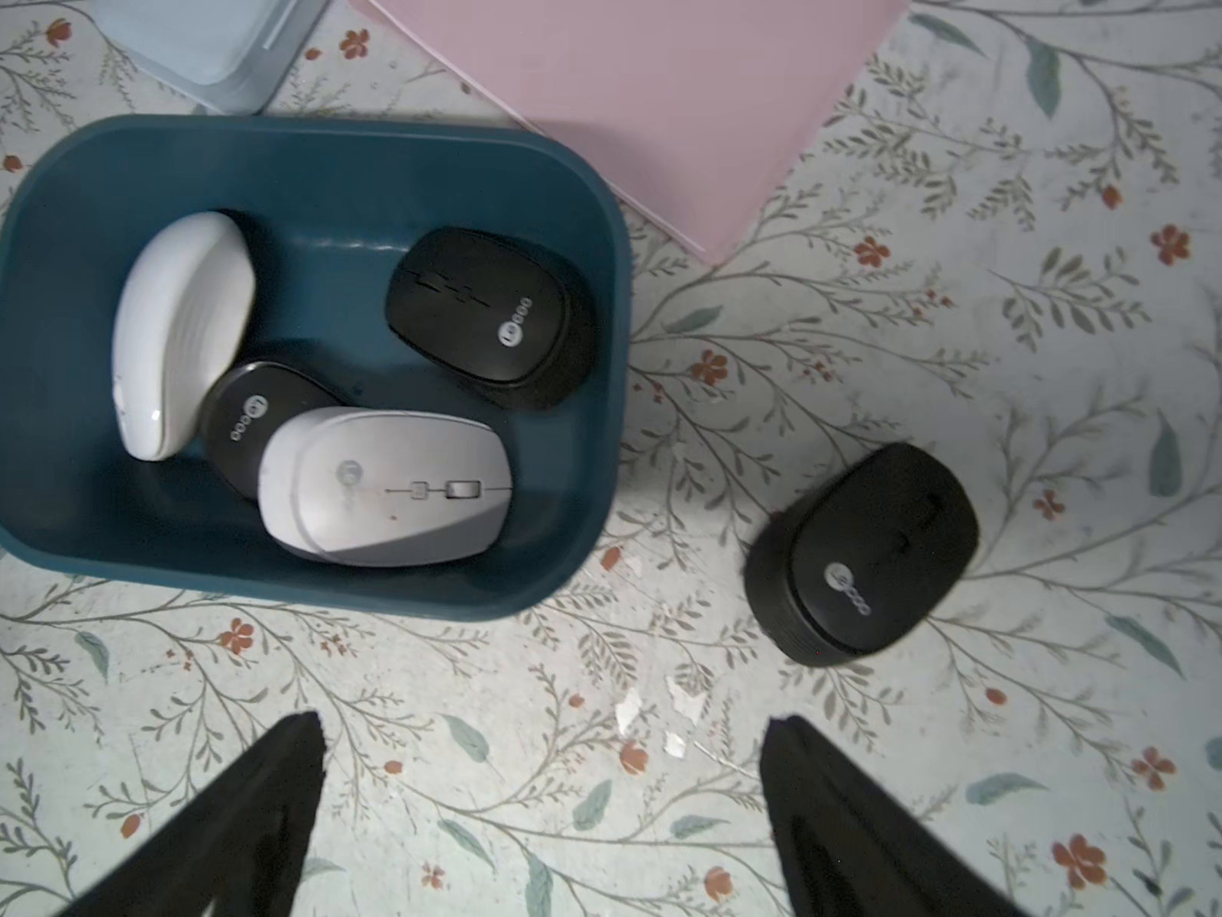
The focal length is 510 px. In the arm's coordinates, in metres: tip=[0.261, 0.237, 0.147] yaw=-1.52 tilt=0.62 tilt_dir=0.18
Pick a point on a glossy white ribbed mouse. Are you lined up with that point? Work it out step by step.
Glossy white ribbed mouse: at (182, 334)
Where the gripper would land if lowered vertically: (577, 618)
Error right in the image ≈ -0.163 m
Error up in the image ≈ 0.109 m
Image right, in the arm's axes = (cos(yaw), sin(yaw)) = (cos(-1.52), sin(-1.52)) = (0.051, -0.999)
Image up, in the arm's axes = (-sin(yaw), cos(yaw)) = (0.999, 0.051)
Move = error right * image right + error up * image up = -0.163 * (0.051, -0.999) + 0.109 * (0.999, 0.051) = (0.101, 0.168) m
New position = tip + move = (0.261, 0.237) + (0.101, 0.168) = (0.362, 0.405) m
Length of the move = sqrt(0.101^2 + 0.168^2) = 0.196 m
Lined up (within 0.02 m)? 0.196 >= 0.02, so no
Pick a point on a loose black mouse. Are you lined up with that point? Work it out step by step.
Loose black mouse: at (864, 556)
Where the gripper would land if lowered vertically: (577, 618)
Error right in the image ≈ 0.112 m
Error up in the image ≈ 0.028 m
Image right, in the arm's axes = (cos(yaw), sin(yaw)) = (cos(-1.52), sin(-1.52)) = (0.051, -0.999)
Image up, in the arm's axes = (-sin(yaw), cos(yaw)) = (0.999, 0.051)
Move = error right * image right + error up * image up = 0.112 * (0.051, -0.999) + 0.028 * (0.999, 0.051) = (0.034, -0.110) m
New position = tip + move = (0.261, 0.237) + (0.034, -0.110) = (0.295, 0.127) m
Length of the move = sqrt(0.034^2 + (-0.110)^2) = 0.115 m
Lined up (within 0.02 m)? 0.115 >= 0.02, so no
